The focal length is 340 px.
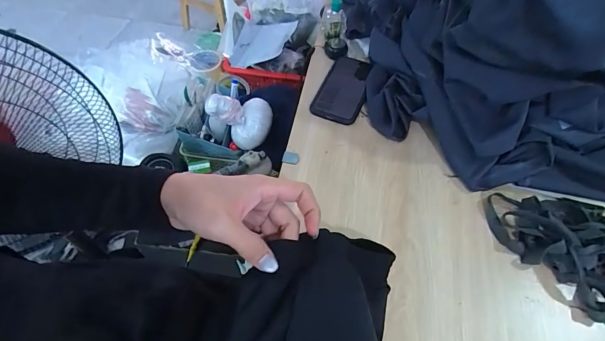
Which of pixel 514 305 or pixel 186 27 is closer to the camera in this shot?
pixel 514 305

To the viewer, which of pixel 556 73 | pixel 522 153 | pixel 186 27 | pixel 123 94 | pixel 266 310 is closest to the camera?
pixel 266 310

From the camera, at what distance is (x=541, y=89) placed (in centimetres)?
43.7

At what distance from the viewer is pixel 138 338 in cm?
38.4

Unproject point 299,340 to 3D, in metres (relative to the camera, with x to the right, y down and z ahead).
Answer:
(-0.003, 0.150, 0.299)

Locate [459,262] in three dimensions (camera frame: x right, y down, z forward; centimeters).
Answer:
(19.0, 11.1, 40.9)

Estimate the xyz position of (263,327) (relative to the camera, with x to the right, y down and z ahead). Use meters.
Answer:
(-0.035, 0.141, 0.305)

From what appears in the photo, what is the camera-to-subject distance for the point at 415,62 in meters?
0.554

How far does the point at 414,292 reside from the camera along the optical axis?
0.389 metres

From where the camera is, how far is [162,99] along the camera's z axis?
3.991 ft

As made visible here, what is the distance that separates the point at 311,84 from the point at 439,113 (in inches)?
8.57

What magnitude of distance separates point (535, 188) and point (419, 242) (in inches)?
7.60

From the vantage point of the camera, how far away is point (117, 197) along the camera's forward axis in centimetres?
34.2

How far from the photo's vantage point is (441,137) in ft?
1.690

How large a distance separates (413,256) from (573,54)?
0.313 m

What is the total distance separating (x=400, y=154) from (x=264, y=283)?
294 millimetres

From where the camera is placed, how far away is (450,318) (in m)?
0.375

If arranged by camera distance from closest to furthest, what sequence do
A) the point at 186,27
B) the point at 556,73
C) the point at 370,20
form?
the point at 556,73 → the point at 370,20 → the point at 186,27

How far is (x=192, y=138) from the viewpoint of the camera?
2.684 ft

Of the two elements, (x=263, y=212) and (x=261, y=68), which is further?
(x=261, y=68)

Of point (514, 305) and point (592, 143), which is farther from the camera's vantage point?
point (592, 143)

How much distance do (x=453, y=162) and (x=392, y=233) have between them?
0.155 meters

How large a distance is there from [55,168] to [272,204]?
22.9cm
